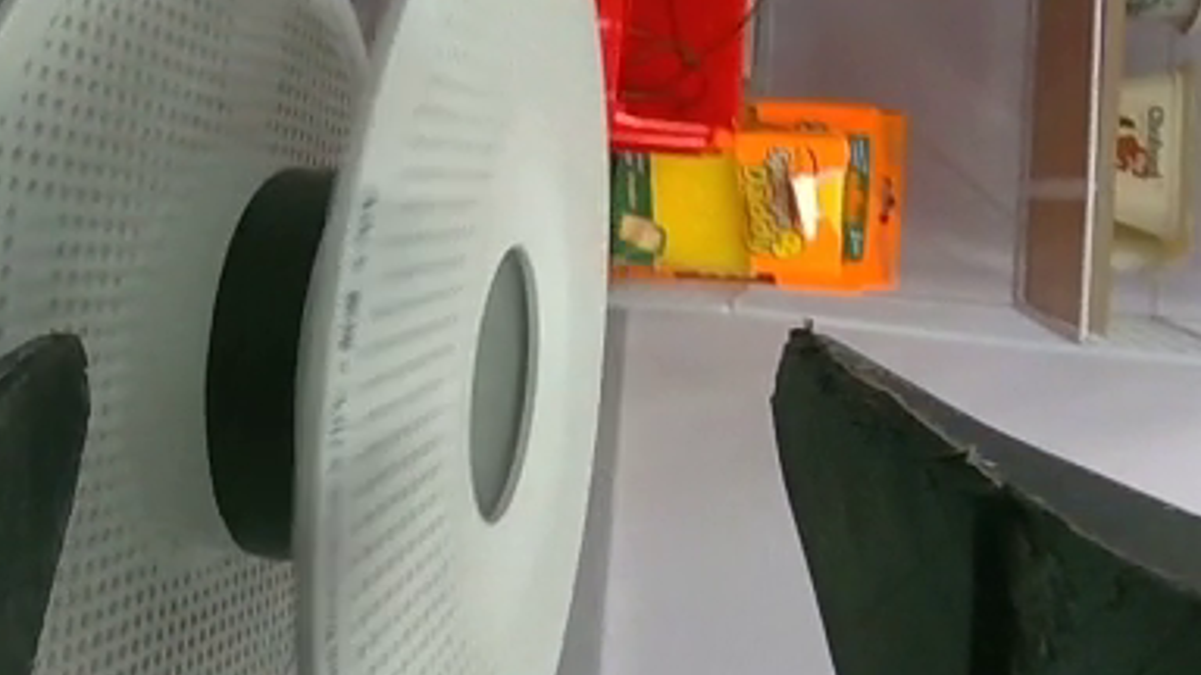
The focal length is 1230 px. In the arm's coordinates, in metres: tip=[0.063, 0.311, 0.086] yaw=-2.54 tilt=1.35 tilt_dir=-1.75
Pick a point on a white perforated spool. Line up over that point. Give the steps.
White perforated spool: at (176, 57)
Where the gripper would land: (342, 361)
Offset right in the image ≈ 0.076 m, ignoring height (the point only appears left of the landing spot because of the viewpoint)
Offset up in the image ≈ 0.039 m
Image right, in the arm's axes = (cos(yaw), sin(yaw)) = (cos(-2.54), sin(-2.54)) = (-0.824, -0.566)
Image up, in the arm's axes = (-sin(yaw), cos(yaw)) = (0.566, -0.824)
Move = offset right * image right + offset up * image up = 0.076 * (-0.824, -0.566) + 0.039 * (0.566, -0.824) = (-0.041, -0.075) m
Goal = tip + move = (0.063, 0.311) + (-0.041, -0.075) = (0.022, 0.236) m
Distance to move = sqrt((-0.041)^2 + (-0.075)^2) = 0.085 m
Lined up to begin with (within 0.02 m)? 0.085 >= 0.02, so no
